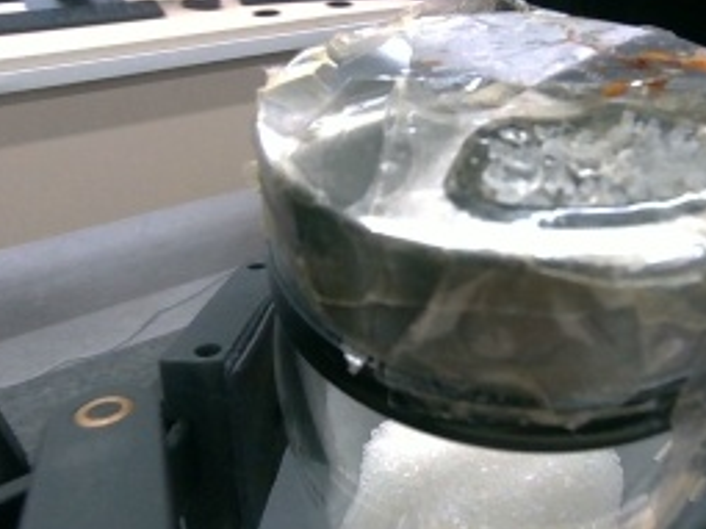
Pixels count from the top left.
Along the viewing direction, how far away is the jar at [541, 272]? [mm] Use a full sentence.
The jar at [541, 272] sits 47 mm from the camera.
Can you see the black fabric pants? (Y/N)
N.
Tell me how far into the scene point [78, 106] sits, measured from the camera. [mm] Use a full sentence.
Point [78, 106] sits 1400 mm from the camera.
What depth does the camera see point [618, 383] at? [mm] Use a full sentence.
Point [618, 383] lies at roughly 53 mm from the camera.
